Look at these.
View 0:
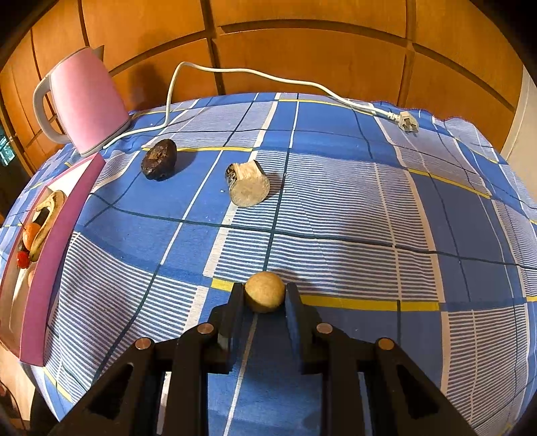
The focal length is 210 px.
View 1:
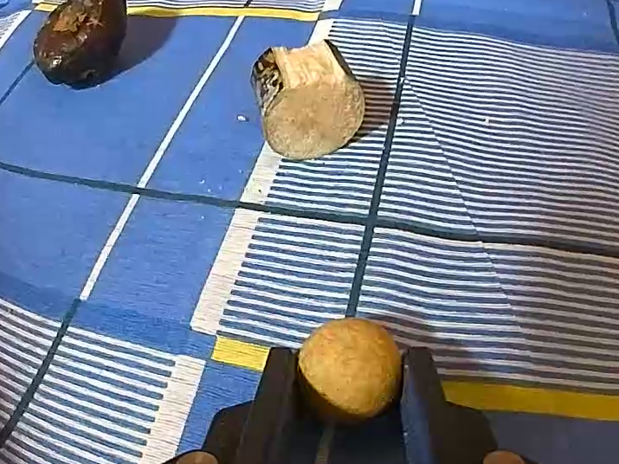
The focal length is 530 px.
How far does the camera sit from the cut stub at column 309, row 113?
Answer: approximately 0.156 metres
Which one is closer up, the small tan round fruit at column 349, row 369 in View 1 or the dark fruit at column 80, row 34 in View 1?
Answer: the small tan round fruit
